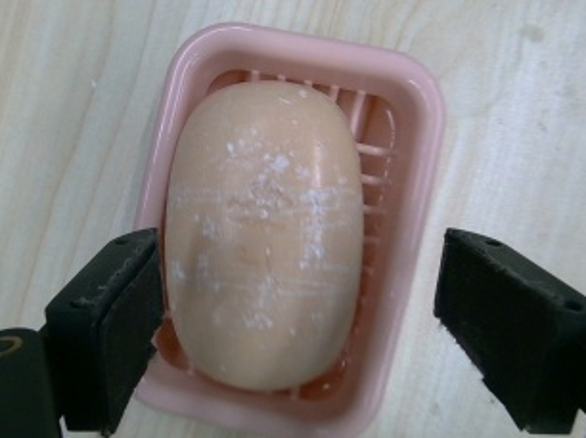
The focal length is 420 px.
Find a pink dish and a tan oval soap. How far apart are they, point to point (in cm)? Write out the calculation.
Pink dish: at (378, 83), depth ~ 12.5 cm
Tan oval soap: at (263, 249), depth ~ 11.1 cm
Gap in the image plane ~ 6.1 cm
Depth gap = 12.5 - 11.1 = 1.4 cm
Distance = sqrt(gap in the image plane**2 + depth gap**2) = sqrt(6.1**2 + 1.4**2) = 6.3 cm
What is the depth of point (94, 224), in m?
0.163
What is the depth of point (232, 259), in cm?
11.3
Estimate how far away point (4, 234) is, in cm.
16.6
